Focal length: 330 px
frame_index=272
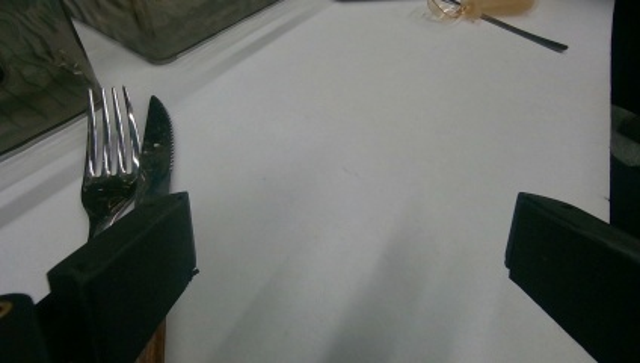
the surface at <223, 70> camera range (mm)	209
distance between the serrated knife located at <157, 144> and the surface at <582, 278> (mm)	169
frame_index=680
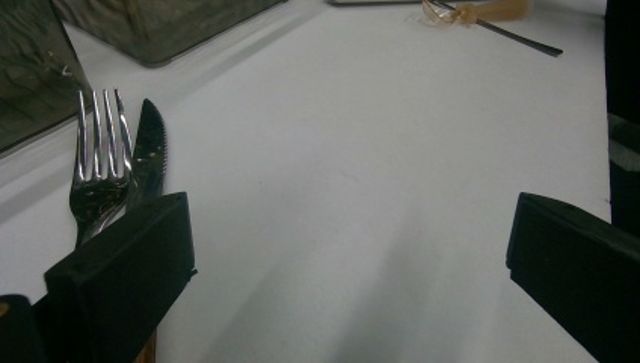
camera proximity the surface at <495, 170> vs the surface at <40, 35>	surface at <40, 35>
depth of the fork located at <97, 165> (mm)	149
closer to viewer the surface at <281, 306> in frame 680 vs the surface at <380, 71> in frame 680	surface at <281, 306> in frame 680
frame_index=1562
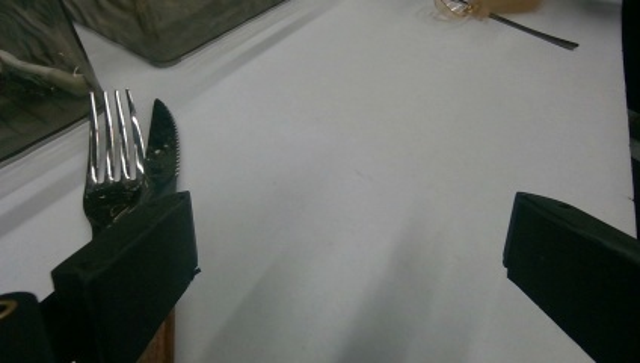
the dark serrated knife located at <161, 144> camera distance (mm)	158
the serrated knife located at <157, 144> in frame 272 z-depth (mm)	163
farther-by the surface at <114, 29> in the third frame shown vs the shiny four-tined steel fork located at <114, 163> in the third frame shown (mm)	46
